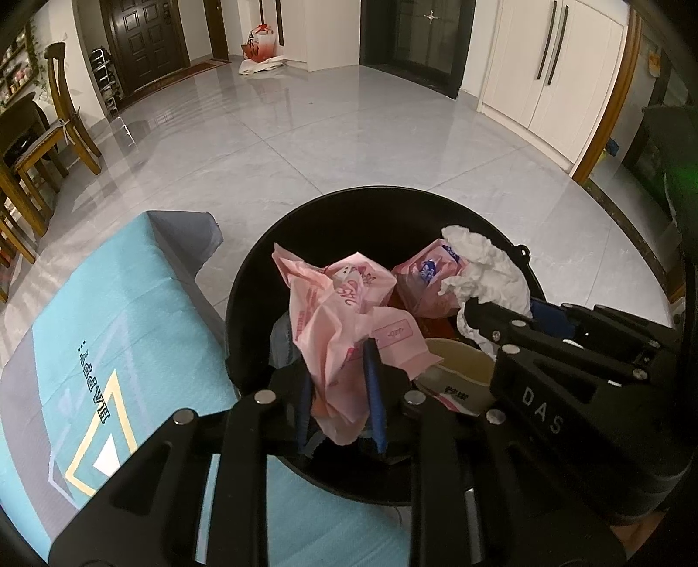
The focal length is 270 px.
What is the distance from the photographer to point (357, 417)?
0.352 feet

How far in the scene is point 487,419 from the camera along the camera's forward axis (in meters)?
0.06

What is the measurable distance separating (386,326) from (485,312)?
0.194 ft

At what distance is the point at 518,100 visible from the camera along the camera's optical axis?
0.89m

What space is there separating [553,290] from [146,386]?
828 mm

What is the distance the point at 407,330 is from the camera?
0.426 feet

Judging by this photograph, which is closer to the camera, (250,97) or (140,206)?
(140,206)

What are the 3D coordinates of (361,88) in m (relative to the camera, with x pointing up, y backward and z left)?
(1.092, -1.234, -0.124)

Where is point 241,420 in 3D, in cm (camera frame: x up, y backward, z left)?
(-4.0, -6.6, 2.8)

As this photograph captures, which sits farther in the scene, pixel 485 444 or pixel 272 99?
pixel 272 99

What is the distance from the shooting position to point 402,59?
4.969 ft

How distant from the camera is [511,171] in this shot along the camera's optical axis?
83.2cm

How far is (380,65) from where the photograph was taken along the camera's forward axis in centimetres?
157.9

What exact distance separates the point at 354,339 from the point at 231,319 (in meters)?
0.08

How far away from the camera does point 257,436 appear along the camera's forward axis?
61mm

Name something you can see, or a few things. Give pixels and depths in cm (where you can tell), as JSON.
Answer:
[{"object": "pink plastic wrapper", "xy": [344, 322], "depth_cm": 11.4}, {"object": "teal mat", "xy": [87, 331]}, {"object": "black bin", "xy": [261, 271], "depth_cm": 17.6}]

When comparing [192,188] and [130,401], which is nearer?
[130,401]

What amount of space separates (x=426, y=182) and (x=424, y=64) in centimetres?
148.2
